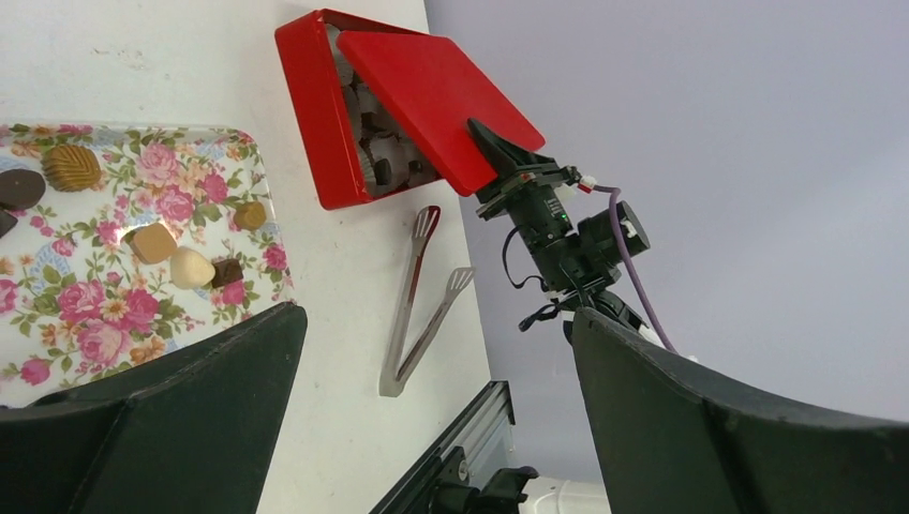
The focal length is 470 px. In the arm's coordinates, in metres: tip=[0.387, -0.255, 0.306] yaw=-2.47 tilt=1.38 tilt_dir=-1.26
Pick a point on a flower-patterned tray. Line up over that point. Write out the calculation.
Flower-patterned tray: at (95, 313)
Going straight down, the gripper lands at: (32, 347)
Offset right in the picture: about 0.029 m
Offset up in the picture: about 0.027 m
Picture right, in the arm's axes = (cos(yaw), sin(yaw)) = (cos(-2.47), sin(-2.47)) = (-0.783, -0.622)
Picture up, in the arm's axes = (-sin(yaw), cos(yaw)) = (0.622, -0.783)
Move = offset right * picture right + offset up * picture up = 0.029 * (-0.783, -0.622) + 0.027 * (0.622, -0.783) = (-0.006, -0.039) m
New position = tip + move = (0.387, -0.255) + (-0.006, -0.039) = (0.381, -0.294) m
Length of the move = sqrt((-0.006)^2 + (-0.039)^2) = 0.039 m
Lined up already (within 0.02 m)? 0.039 >= 0.02, so no
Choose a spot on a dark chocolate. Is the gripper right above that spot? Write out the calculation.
Dark chocolate: at (24, 187)
Going straight down, the gripper lands at: (32, 347)
Offset right in the picture: about -0.030 m
Offset up in the picture: about 0.091 m
Picture right, in the arm's axes = (cos(yaw), sin(yaw)) = (cos(-2.47), sin(-2.47)) = (-0.783, -0.622)
Picture up, in the arm's axes = (-sin(yaw), cos(yaw)) = (0.622, -0.783)
Move = offset right * picture right + offset up * picture up = -0.030 * (-0.783, -0.622) + 0.091 * (0.622, -0.783) = (0.080, -0.053) m
New position = tip + move = (0.387, -0.255) + (0.080, -0.053) = (0.467, -0.308) m
Length of the move = sqrt(0.080^2 + (-0.053)^2) = 0.096 m
Lined up (within 0.02 m)? 0.096 >= 0.02, so no
